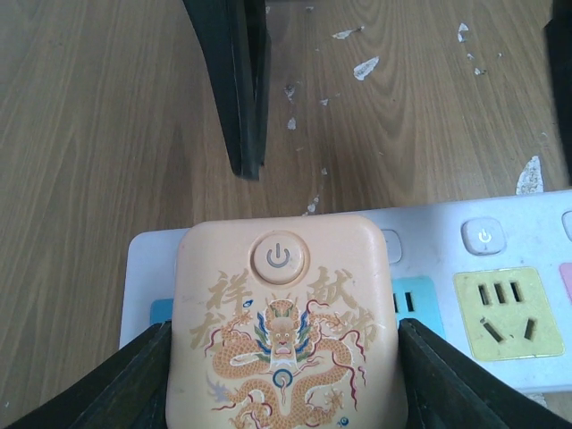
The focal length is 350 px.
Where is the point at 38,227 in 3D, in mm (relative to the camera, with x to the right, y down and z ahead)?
(-145, 5, 205)

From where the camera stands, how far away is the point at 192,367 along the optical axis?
0.267 ft

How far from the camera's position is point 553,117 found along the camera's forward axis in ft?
0.65

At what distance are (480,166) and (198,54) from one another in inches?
7.74

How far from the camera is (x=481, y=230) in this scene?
0.15 metres

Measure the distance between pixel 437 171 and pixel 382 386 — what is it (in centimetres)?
14.5

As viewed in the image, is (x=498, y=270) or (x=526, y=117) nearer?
(x=498, y=270)

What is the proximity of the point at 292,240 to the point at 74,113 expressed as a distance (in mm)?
218

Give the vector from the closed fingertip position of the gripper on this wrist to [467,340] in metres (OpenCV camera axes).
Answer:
(0.069, 0.012, 0.037)

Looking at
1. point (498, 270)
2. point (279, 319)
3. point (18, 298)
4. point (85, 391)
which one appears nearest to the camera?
point (85, 391)

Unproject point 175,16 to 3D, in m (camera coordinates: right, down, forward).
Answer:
(-0.082, -0.153, 0.263)

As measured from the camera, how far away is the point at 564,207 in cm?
14.8

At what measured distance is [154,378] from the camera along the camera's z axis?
82 mm

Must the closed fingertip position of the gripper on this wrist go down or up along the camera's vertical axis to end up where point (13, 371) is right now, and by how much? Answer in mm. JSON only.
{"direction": "down", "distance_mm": 43}

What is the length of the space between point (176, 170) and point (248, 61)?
13.1cm

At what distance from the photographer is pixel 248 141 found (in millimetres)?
93

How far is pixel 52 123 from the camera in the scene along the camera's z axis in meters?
0.23

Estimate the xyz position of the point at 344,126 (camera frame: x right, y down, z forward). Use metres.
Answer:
(0.036, -0.055, 0.210)

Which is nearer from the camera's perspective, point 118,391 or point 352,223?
point 118,391

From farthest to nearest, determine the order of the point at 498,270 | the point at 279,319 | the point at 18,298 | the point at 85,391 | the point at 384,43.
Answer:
1. the point at 384,43
2. the point at 18,298
3. the point at 498,270
4. the point at 279,319
5. the point at 85,391

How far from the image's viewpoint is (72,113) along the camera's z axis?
0.773 feet

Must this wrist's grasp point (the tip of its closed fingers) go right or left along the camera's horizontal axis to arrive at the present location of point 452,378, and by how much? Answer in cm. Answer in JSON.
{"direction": "right", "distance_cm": 3.1}

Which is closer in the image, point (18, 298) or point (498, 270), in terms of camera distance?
point (498, 270)

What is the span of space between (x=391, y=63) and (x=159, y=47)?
163mm

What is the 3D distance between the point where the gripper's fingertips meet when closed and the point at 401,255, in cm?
7.3

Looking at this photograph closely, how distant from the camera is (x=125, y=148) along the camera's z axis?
220 mm

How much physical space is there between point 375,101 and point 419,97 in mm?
26
